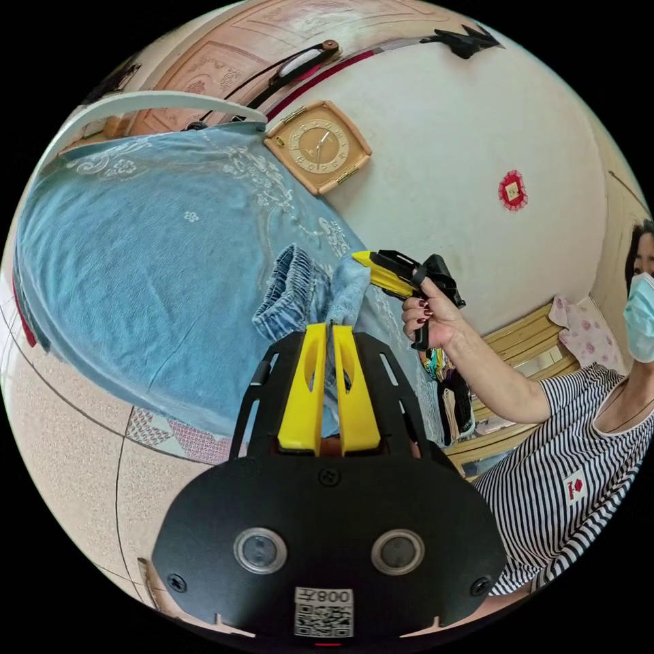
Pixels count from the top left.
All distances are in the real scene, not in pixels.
Work out how far pixel (499, 281) is from pixel (475, 205). Answer: 757 millimeters
In this image, is pixel (373, 208) over 2100 millimeters away from the camera? True or false? Answer: False
If you stretched a string from pixel (225, 328) straight to pixel (373, 208), how long would it be? Answer: 1055 millimeters
Which is at a greater distance from the camera, pixel (431, 289) or pixel (366, 244)? Answer: Pixel (366, 244)
Could you check if pixel (499, 281) is closer to the camera than 2000 millimeters? True or false? Answer: True
Work out how far pixel (225, 328) is from the camera's viewpoint. Answer: 208 millimeters
